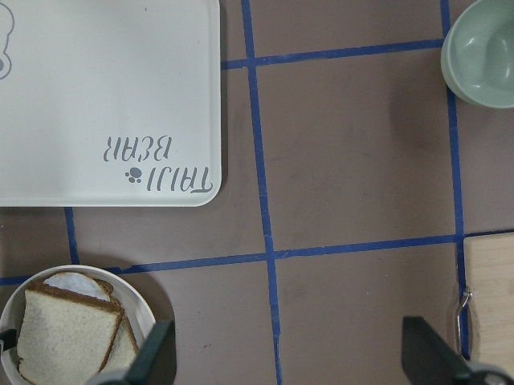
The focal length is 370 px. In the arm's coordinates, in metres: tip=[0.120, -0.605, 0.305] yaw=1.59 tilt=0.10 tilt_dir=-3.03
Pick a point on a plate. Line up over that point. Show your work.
Plate: at (141, 318)
Spot straight below the gripper: (271, 236)
Gap right in the picture ≈ -0.168 m
Gap up in the picture ≈ -0.104 m
Picture right, in the arm's axes = (cos(yaw), sin(yaw)) = (cos(1.59), sin(1.59)) = (-0.019, 1.000)
Picture up, in the arm's axes = (-sin(yaw), cos(yaw)) = (-1.000, -0.019)
Move = gap right × picture right + gap up × picture up = -0.168 × (-0.019, 1.000) + (-0.104) × (-1.000, -0.019) = (0.107, -0.166) m
New position = tip + move = (0.120, -0.605) + (0.107, -0.166) = (0.227, -0.771) m
Length of the move = √(0.107² + (-0.166)²) = 0.197 m
Lined up already (within 0.02 m)? 0.197 ≥ 0.02, so no
